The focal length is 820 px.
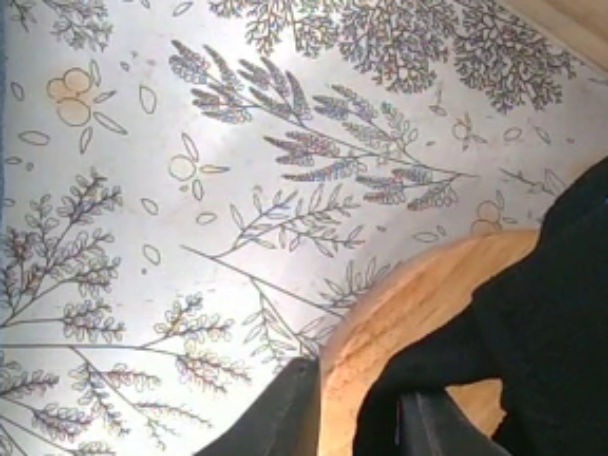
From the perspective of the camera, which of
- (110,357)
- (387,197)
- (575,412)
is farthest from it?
(387,197)

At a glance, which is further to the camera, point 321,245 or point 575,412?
point 321,245

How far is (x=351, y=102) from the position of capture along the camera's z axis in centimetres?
28.1

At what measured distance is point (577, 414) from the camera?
12.2cm

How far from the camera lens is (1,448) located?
0.252 meters

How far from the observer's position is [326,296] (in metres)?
0.274

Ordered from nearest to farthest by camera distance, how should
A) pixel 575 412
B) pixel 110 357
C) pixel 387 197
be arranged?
pixel 575 412 < pixel 110 357 < pixel 387 197

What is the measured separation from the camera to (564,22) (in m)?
0.282

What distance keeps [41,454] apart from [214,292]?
72mm

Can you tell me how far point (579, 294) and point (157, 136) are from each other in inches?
6.70

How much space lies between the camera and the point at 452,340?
0.135 meters

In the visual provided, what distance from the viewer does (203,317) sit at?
0.873 feet

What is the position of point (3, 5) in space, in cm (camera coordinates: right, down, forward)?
(-8.6, -6.4, 24.8)

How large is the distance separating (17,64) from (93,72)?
0.022 meters

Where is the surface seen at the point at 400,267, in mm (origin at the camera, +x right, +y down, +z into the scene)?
(33, 14, 280)

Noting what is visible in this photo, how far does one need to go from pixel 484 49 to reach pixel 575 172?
56 millimetres

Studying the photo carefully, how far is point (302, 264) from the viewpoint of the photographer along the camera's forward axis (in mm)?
273

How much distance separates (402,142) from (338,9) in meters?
0.050

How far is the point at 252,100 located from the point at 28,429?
125 mm

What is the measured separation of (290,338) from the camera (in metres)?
0.271

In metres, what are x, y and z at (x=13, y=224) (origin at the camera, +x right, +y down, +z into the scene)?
(-0.088, -0.001, 0.257)

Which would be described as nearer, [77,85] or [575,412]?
[575,412]
